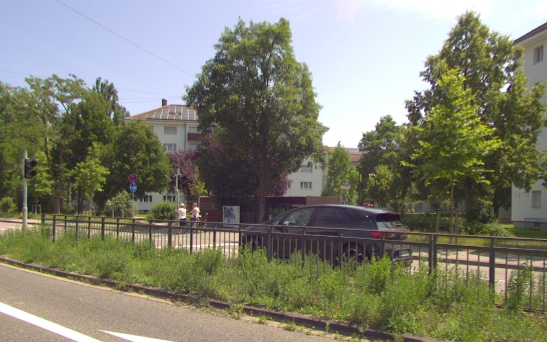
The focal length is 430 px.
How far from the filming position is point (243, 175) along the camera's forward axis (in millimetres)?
29590

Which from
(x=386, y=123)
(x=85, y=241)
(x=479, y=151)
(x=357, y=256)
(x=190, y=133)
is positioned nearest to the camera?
(x=357, y=256)

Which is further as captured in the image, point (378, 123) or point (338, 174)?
point (378, 123)

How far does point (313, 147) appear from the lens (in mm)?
30404

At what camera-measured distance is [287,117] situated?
30494 millimetres

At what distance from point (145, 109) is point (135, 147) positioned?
2777 cm

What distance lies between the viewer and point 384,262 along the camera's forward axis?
7155 mm

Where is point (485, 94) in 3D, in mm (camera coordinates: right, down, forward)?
(11435, -3985, 24123)

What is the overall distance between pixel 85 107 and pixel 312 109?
3207 cm

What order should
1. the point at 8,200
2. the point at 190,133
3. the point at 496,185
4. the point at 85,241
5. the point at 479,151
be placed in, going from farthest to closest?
the point at 190,133, the point at 8,200, the point at 496,185, the point at 479,151, the point at 85,241

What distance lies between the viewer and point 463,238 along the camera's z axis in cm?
563

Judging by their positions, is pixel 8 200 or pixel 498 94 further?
pixel 8 200

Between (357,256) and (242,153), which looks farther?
(242,153)

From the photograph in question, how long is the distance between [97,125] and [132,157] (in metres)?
9.51

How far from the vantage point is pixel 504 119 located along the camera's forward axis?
71.3 ft

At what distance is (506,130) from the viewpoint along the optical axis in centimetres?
2116

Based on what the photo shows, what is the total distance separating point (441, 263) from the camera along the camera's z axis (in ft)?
19.2

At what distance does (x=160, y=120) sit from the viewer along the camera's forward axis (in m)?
66.6

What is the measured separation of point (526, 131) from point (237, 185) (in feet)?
54.9

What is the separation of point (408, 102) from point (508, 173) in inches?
260

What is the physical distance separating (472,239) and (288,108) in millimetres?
21338

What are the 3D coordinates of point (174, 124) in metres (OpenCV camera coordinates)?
(-15.69, -7.03, 67.41)

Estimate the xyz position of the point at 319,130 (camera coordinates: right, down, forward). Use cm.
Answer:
(317, -277, 3071)
